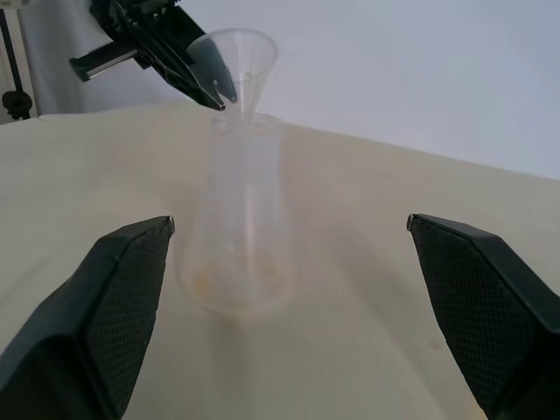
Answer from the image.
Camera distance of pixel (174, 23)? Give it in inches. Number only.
8.0
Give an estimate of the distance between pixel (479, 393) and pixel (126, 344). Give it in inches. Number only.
2.8
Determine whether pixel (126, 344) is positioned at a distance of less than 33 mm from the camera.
no
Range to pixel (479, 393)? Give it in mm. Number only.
69
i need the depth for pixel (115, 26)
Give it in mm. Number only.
219
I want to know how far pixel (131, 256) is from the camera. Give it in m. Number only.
0.071
